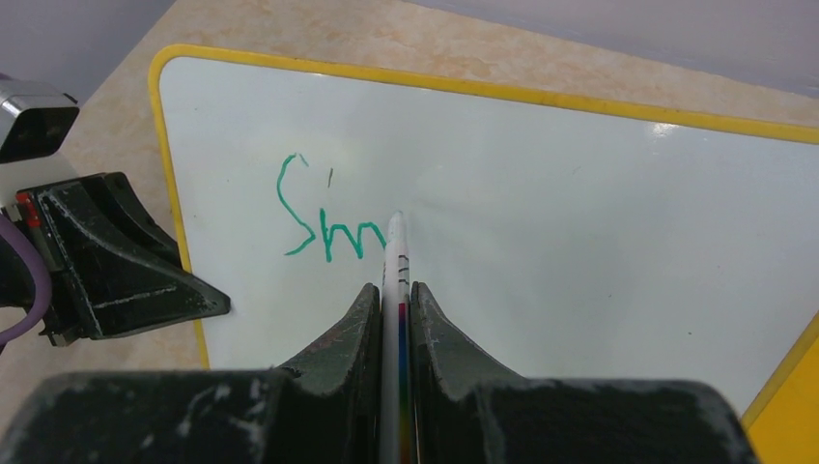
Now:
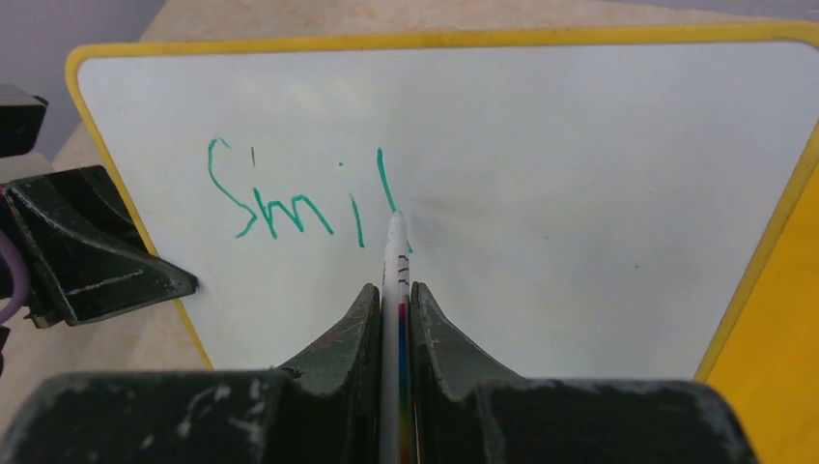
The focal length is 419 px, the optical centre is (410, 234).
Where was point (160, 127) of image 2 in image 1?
[235, 135]
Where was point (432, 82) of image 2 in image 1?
[533, 135]
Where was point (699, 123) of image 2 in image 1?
[772, 206]
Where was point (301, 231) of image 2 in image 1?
[360, 257]
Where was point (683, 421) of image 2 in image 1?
on the gripper
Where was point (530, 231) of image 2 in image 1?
[594, 282]
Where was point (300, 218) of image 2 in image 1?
[362, 245]
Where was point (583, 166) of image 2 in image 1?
[659, 230]
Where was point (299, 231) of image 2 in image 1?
[357, 257]
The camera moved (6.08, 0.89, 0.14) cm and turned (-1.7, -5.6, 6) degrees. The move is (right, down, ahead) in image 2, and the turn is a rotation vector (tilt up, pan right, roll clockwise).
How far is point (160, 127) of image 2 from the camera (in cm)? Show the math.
Same point in image 1: (235, 135)
Lens distortion: small
With the camera's turn undone = (235, 135) rotated by (1.7, 5.6, -6) degrees = (271, 142)
Shift in x = 271 − 160 = 111 px
Pixels from centre = 271 − 410 = -139 px
Depth = (focal length × move right − pixels from centre × move ahead) / shift = (419 × 6.08 − (-139) × 0.14) / 111 = (2547.52 − (-19.46)) / 111 = 2566.98 / 111 = 23.1 cm
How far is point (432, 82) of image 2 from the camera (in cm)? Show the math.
Same point in image 1: (533, 135)
Lens distortion: small
With the camera's turn undone = (533, 135) rotated by (1.7, 5.6, -6) degrees = (568, 103)
Shift in x = 568 − 432 = 136 px
Pixels from centre = 568 − 410 = 158 px
Depth = (focal length × move right − pixels from centre × move ahead) / shift = (419 × 6.08 − 158 × 0.14) / 136 = (2547.52 − 22.12) / 136 = 2525.4 / 136 = 18.6 cm
